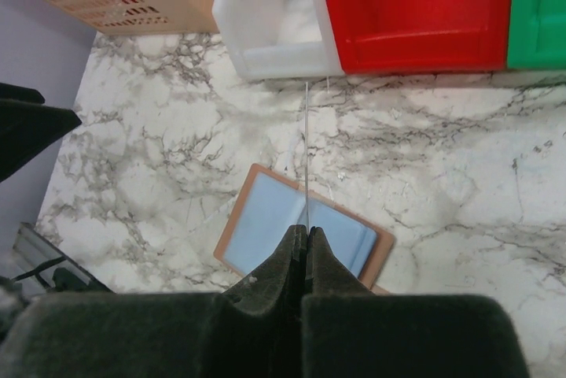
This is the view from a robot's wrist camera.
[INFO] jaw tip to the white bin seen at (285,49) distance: 20.6 cm
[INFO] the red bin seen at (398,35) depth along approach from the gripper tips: 15.8 cm
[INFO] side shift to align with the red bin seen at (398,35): Right 6.1 cm
